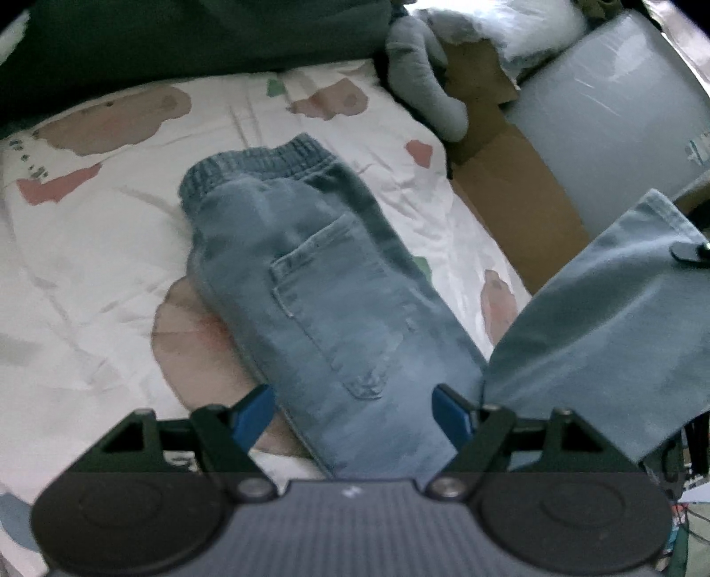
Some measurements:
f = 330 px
[INFO] depth reading for the bear-print bedsheet near x=88, y=266: 7.5 in
[INFO] sensor-to-pixel x=403, y=387 distance: 12.7 in
[INFO] distance from the bear-print bedsheet near x=88, y=266 to pixel x=403, y=387: 12.1 in
[INFO] range to pixel x=352, y=311: 11.9 in
[INFO] camera proximity pixel x=337, y=424 vs pixel x=153, y=302: pixel x=153, y=302
[INFO] pixel x=509, y=112 depth from viewpoint: 23.5 in
[INFO] point-to-point distance pixel x=153, y=302–pixel x=337, y=424: 6.8 in
